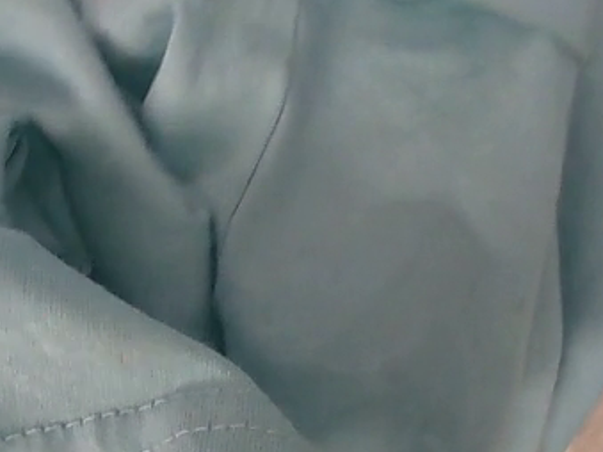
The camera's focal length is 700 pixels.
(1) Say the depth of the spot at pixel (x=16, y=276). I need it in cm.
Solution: 9.4
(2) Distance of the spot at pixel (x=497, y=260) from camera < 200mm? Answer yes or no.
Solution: yes
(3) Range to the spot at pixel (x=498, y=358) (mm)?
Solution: 121
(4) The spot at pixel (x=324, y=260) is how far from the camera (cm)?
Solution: 12.6
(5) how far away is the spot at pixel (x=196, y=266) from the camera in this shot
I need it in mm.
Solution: 128
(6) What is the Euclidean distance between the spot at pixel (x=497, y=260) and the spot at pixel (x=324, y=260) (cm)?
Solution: 3.1
